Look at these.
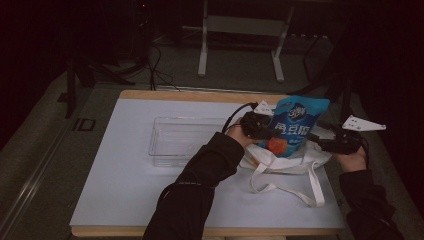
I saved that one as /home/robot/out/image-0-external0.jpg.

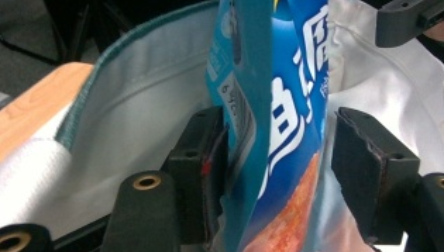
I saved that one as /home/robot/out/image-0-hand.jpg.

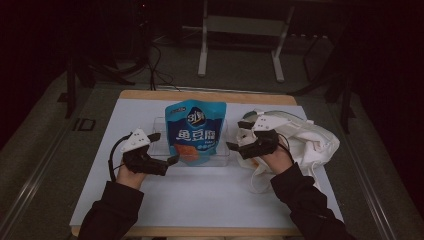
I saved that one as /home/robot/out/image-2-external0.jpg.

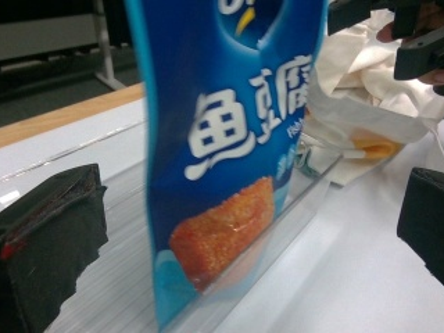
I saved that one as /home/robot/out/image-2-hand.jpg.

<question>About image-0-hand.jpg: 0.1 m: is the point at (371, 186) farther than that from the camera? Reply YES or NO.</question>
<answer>NO</answer>
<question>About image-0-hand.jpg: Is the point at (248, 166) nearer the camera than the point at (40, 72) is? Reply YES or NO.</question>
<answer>YES</answer>
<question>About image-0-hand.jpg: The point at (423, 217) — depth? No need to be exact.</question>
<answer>Measured from the camera, the point at (423, 217) is 0.06 m away.</answer>
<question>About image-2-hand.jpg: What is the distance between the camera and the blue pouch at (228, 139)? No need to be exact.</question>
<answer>The blue pouch at (228, 139) has a depth from the camera of 0.15 m.</answer>
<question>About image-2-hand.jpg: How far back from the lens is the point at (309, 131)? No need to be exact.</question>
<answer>The camera is separated from the point at (309, 131) by 0.34 m.</answer>
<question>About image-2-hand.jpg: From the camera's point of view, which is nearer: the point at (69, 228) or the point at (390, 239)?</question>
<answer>Comparing the point at (69, 228) with the point at (390, 239), the nearer to the camera is the point at (69, 228).</answer>
